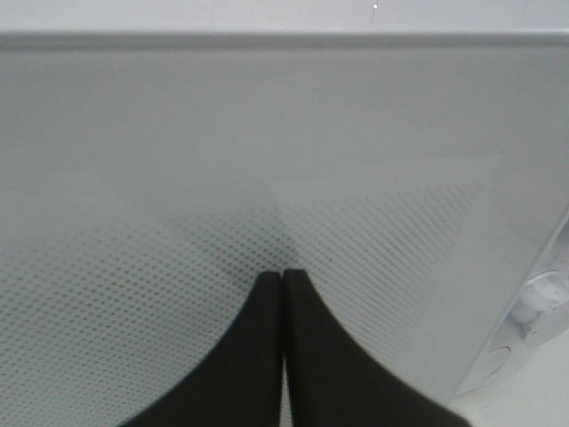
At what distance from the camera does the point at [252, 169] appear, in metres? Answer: 0.116
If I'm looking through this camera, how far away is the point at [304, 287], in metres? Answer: 0.105
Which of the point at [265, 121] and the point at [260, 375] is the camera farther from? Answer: point at [265, 121]
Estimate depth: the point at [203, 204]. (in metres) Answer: 0.116
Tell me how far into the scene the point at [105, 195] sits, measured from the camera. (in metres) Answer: 0.104
